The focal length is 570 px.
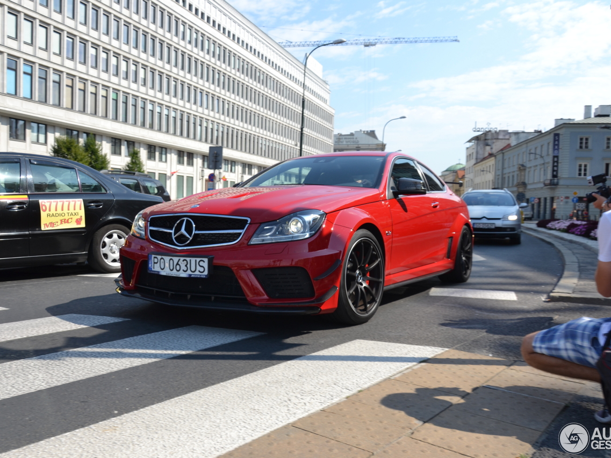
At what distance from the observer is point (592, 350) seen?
2601 mm

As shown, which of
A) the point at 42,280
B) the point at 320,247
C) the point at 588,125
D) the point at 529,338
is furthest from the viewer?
the point at 588,125

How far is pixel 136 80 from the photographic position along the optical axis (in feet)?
177

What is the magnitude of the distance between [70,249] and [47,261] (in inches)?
13.0

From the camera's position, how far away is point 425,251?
589 centimetres

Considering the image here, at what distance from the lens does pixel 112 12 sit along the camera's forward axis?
163ft

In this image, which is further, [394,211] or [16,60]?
[16,60]

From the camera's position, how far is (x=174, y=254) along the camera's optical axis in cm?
418

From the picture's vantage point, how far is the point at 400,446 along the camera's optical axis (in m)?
2.23

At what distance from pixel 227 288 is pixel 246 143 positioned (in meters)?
75.5

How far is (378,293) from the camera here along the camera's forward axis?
15.6ft

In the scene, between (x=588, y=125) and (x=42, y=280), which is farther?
(x=588, y=125)

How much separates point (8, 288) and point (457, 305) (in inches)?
190

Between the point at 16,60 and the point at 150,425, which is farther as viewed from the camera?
the point at 16,60

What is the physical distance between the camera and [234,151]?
244ft

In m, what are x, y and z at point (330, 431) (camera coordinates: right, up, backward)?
(0.10, -0.83, -2.35)

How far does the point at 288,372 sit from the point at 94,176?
5422mm

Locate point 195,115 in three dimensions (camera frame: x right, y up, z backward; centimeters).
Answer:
(-1240, 1282, -6451)

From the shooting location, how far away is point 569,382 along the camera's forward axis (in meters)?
3.11

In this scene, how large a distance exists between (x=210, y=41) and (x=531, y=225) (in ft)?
153

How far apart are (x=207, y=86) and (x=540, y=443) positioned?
6788 centimetres

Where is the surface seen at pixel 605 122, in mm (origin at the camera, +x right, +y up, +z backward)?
(35295, 12594, -68167)

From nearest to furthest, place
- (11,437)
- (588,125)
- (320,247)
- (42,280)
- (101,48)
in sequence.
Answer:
(11,437)
(320,247)
(42,280)
(101,48)
(588,125)
